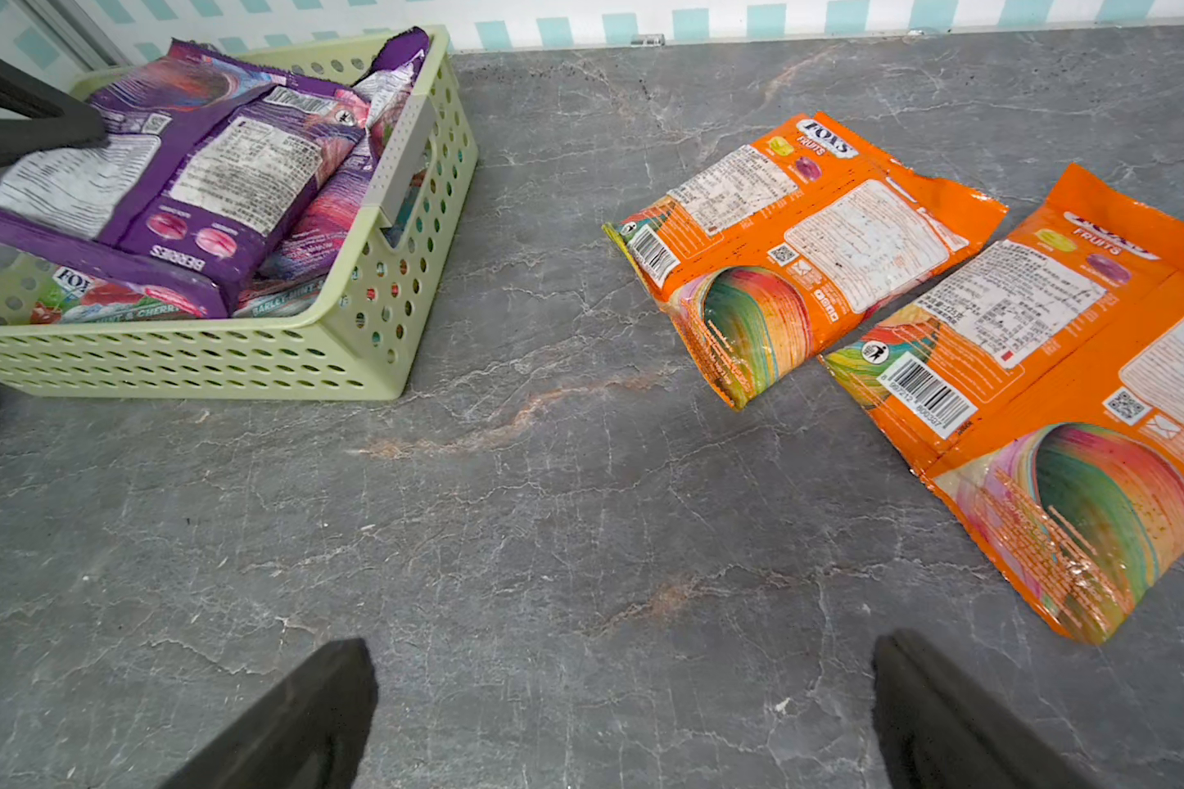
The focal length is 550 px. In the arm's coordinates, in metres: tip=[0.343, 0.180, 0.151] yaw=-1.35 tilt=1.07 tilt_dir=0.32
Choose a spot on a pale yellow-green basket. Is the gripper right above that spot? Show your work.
Pale yellow-green basket: pixel (88, 364)
Going straight down, the gripper lands at: (686, 729)
Offset right in the picture ~ -0.318 m
Offset up in the picture ~ 0.158 m
Picture right, in the arm's axes = (cos(yaw), sin(yaw)) = (cos(-1.35), sin(-1.35)) = (0.219, -0.976)
Picture up, in the arm's axes = (-sin(yaw), cos(yaw)) = (0.976, 0.219)
Move = offset right * picture right + offset up * picture up = -0.318 * (0.219, -0.976) + 0.158 * (0.976, 0.219) = (0.085, 0.345) m
Target = tip + move = (0.343, 0.180) + (0.085, 0.345) = (0.428, 0.525) m
Distance to move = sqrt(0.085**2 + 0.345**2) = 0.355 m
Lined up (within 0.02 m)? 0.355 >= 0.02, so no
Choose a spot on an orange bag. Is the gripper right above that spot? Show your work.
Orange bag: pixel (1099, 380)
Going straight down, the gripper lands at: (686, 729)
Offset right in the picture ~ 0.180 m
Offset up in the picture ~ 0.114 m
Picture right, in the arm's axes = (cos(yaw), sin(yaw)) = (cos(-1.35), sin(-1.35)) = (0.219, -0.976)
Picture up, in the arm's axes = (-sin(yaw), cos(yaw)) = (0.976, 0.219)
Move = offset right * picture right + offset up * picture up = 0.180 * (0.219, -0.976) + 0.114 * (0.976, 0.219) = (0.151, -0.151) m
Target = tip + move = (0.343, 0.180) + (0.151, -0.151) = (0.494, 0.029) m
Distance to move = sqrt(0.151**2 + (-0.151)**2) = 0.214 m
Lined up (within 0.02 m)? 0.214 >= 0.02, so no
